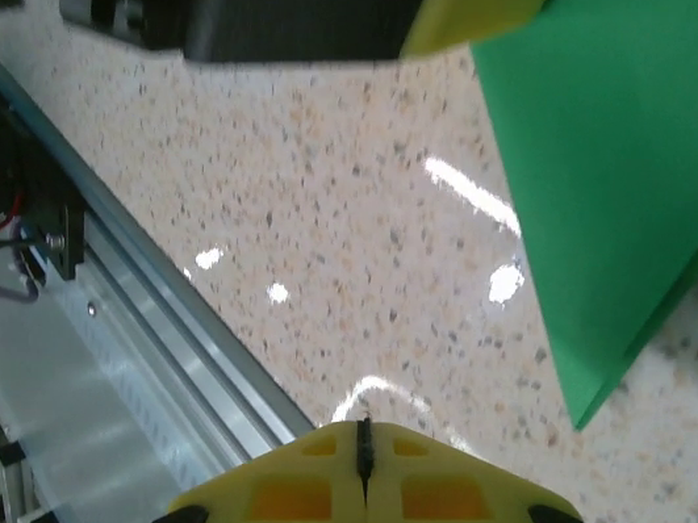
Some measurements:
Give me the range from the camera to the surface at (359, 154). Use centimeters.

15.2 cm

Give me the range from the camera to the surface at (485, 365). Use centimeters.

13.9 cm

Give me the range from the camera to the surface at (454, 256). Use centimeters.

13.7 cm

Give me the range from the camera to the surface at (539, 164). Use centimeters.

11.5 cm

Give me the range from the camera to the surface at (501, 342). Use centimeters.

13.3 cm

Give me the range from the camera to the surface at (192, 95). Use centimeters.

20.5 cm

